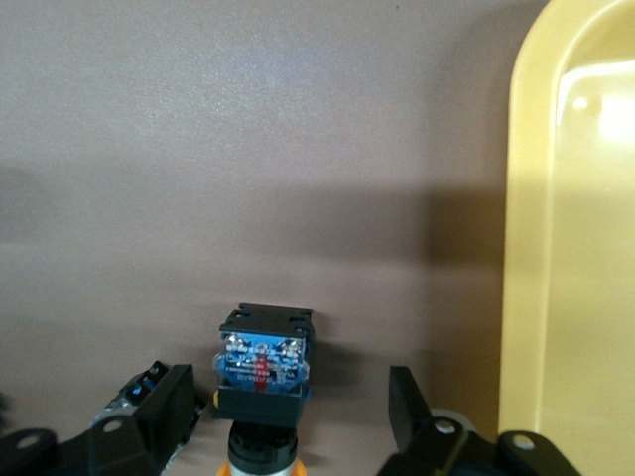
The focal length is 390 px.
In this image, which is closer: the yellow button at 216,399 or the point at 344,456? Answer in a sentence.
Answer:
That's the yellow button at 216,399.
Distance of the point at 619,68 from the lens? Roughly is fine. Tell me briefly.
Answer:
Estimated at 0.14 meters.
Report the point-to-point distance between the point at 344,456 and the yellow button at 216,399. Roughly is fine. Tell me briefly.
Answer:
About 0.08 meters apart.
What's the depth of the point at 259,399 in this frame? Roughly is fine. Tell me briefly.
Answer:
Somewhere near 0.14 meters.
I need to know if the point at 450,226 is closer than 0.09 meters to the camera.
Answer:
no
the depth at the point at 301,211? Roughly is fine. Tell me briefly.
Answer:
0.16 meters or so.
